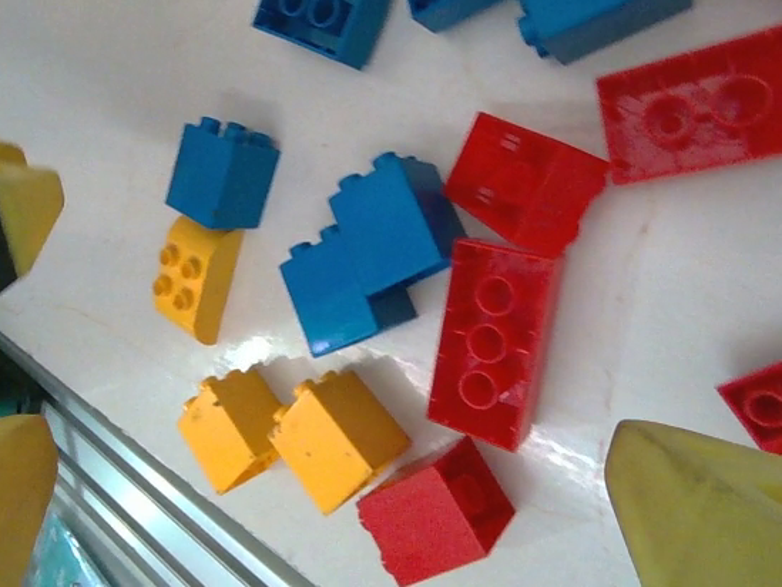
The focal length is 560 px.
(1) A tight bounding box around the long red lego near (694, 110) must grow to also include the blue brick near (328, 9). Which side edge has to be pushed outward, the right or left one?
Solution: Left.
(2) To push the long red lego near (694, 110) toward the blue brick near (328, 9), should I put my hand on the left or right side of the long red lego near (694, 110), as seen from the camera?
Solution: Right.
